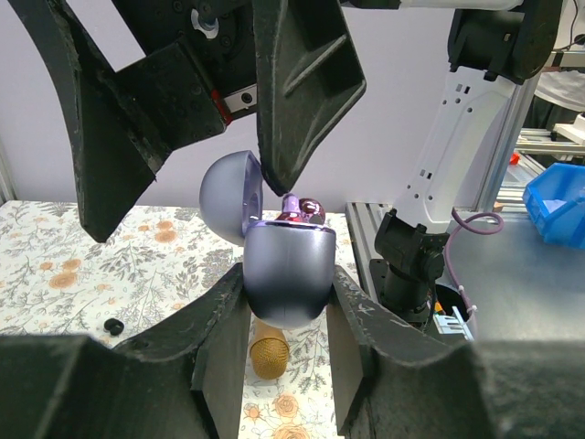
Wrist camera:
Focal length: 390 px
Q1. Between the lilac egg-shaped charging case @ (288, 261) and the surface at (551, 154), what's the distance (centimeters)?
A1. 139 cm

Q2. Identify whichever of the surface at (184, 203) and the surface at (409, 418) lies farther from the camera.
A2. The surface at (184, 203)

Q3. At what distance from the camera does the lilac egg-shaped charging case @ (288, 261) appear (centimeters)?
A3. 11 cm

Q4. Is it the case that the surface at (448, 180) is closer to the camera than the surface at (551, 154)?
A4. Yep

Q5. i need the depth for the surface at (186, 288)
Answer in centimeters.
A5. 60 cm

